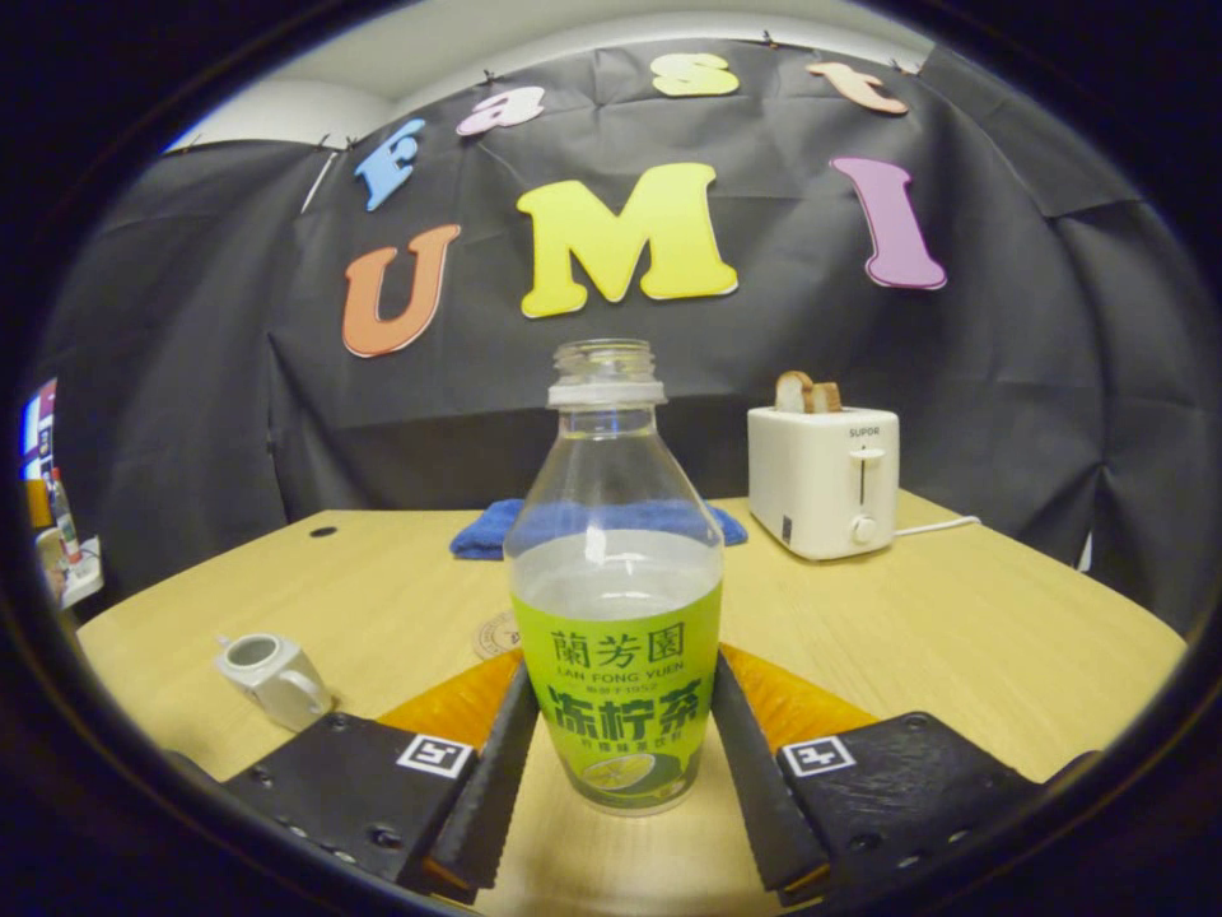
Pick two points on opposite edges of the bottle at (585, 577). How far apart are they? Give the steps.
Real span ≈ 5.5 cm
Endpoints: (512, 577), (721, 577)
Apparent span = 721 − 512 = 209 px
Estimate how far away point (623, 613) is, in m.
0.092
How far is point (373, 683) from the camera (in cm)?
21.9
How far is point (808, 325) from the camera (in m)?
0.538
